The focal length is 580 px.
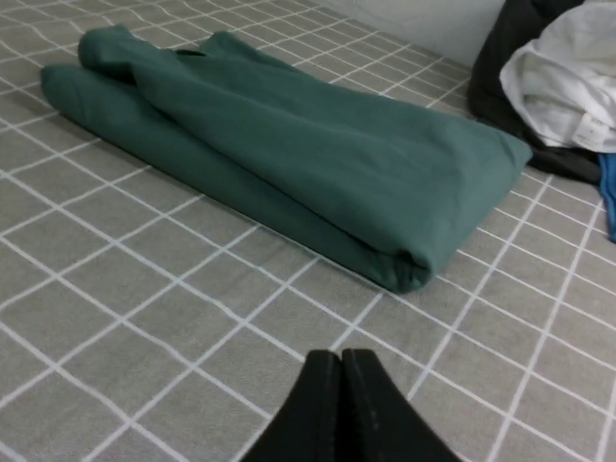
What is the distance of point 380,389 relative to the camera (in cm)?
9.5

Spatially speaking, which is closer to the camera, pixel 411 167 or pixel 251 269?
pixel 251 269

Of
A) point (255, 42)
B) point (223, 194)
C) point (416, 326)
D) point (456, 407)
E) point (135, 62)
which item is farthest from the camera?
point (255, 42)

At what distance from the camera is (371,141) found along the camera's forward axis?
408mm

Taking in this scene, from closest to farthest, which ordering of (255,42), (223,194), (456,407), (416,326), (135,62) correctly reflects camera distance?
(456,407) → (416,326) → (223,194) → (135,62) → (255,42)

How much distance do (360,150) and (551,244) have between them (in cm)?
17.0

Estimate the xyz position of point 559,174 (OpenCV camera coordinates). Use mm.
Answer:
(233, -53, 537)

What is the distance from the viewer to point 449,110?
612 mm

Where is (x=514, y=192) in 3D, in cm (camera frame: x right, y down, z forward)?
(17.8, -3.3, 49.7)

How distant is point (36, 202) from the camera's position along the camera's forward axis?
1.188 feet

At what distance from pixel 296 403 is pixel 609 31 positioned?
54.1cm

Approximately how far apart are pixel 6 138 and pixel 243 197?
172 millimetres

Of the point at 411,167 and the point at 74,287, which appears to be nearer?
the point at 74,287

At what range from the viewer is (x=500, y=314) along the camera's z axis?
364mm

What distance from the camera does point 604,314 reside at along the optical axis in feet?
1.268

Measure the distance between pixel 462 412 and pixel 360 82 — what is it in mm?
413

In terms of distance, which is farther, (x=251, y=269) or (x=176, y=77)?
(x=176, y=77)

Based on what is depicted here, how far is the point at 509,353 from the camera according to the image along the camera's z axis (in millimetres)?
337

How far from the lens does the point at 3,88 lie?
46.1cm

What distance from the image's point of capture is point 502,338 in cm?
34.6

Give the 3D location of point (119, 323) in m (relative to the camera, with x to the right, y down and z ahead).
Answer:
(-0.096, 0.047, 0.300)

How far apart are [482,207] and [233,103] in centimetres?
18.9

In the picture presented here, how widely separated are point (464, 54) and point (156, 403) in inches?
24.35
